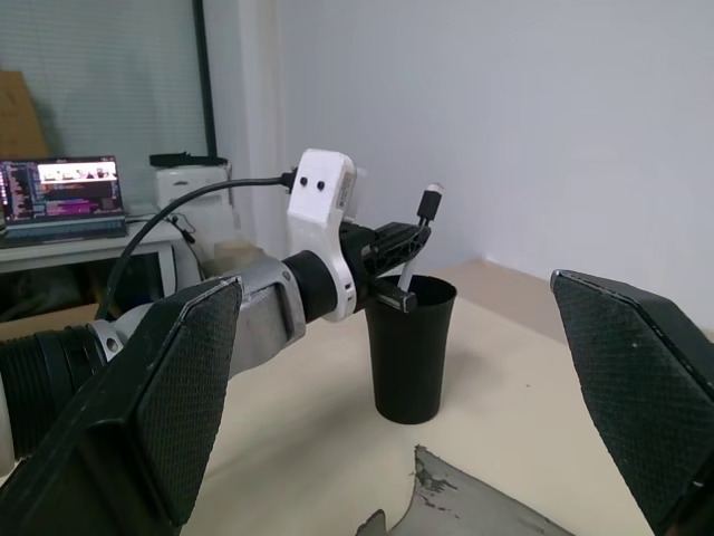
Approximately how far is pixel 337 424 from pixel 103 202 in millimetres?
1087

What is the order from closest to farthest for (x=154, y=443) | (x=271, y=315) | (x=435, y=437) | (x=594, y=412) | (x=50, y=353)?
(x=154, y=443)
(x=594, y=412)
(x=50, y=353)
(x=271, y=315)
(x=435, y=437)

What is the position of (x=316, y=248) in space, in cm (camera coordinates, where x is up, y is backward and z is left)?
(1.3, -30.0, 2.4)

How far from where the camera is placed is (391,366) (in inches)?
14.47

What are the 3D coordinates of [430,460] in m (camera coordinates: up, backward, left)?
(-0.133, -0.300, -0.054)

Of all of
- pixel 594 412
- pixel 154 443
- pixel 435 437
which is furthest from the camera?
pixel 435 437

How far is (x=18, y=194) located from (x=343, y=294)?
3.857 feet

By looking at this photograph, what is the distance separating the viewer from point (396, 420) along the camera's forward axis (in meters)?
0.385

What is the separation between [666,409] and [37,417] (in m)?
0.234

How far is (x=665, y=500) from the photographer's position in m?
0.065

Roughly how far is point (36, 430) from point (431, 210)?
0.293 metres

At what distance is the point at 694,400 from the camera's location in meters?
0.060

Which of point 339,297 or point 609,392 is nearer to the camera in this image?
point 609,392

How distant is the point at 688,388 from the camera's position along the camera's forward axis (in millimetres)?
61

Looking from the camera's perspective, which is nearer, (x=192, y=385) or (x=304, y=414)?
(x=192, y=385)

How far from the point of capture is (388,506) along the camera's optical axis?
0.985ft

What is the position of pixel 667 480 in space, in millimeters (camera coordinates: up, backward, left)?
(-32, -65, -47)

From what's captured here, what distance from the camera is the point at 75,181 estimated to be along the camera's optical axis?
1.148 metres

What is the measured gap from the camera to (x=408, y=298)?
310mm

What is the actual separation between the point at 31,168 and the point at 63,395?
1.173m

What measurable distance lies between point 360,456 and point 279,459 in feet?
0.211

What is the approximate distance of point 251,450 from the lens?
13.96 inches

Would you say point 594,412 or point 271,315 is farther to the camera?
point 271,315
